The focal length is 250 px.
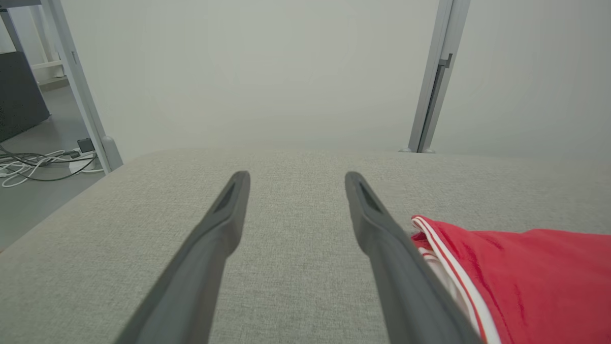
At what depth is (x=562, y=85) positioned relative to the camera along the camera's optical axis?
0.606m

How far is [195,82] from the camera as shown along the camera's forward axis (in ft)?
2.305

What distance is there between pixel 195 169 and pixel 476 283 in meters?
0.375

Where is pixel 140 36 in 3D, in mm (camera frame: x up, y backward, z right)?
(372, -648, -452)

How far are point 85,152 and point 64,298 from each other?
1.408m

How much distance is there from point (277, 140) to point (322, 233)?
1.789ft

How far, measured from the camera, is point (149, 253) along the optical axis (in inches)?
9.59

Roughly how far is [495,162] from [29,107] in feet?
7.613

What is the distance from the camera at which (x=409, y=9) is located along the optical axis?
558 millimetres

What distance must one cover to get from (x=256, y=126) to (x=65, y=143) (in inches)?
53.13

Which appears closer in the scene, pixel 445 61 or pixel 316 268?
pixel 316 268

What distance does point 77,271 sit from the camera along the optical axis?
8.93 inches

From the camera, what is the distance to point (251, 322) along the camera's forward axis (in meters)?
0.187

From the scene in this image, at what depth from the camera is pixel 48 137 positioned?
1.425m

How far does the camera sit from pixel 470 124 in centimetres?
68.9

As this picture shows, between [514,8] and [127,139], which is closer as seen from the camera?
[514,8]

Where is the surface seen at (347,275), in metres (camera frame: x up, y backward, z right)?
(-0.090, -0.219, 0.037)

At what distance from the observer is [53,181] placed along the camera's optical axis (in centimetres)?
107.2

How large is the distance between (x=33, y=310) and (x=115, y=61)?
74.2 cm

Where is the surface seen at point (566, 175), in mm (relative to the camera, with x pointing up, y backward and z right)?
(-6, -365, 399)

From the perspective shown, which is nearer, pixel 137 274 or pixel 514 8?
pixel 137 274

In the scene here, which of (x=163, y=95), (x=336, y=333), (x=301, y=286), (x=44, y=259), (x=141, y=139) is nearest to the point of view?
(x=336, y=333)

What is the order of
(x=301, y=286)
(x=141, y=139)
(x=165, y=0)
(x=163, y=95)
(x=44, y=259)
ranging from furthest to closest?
(x=141, y=139) > (x=163, y=95) > (x=165, y=0) > (x=44, y=259) > (x=301, y=286)
